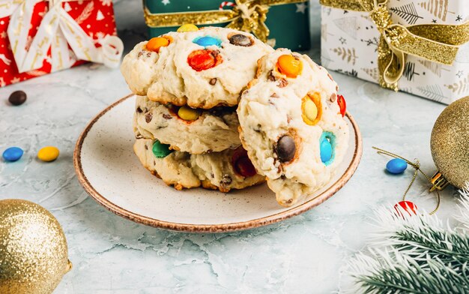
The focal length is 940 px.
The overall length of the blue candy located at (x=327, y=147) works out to 1.6 centimetres.
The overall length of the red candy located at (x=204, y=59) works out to 1.7 centimetres.
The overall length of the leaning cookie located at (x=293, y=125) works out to 7.3 centimetres.
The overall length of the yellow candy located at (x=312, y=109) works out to 1.5 centimetres.
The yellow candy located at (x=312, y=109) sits 46.1 centimetres from the camera.
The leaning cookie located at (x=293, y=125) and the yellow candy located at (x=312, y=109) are 1.6 centimetres apart.
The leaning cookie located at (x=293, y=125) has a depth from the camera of 45.1 centimetres.
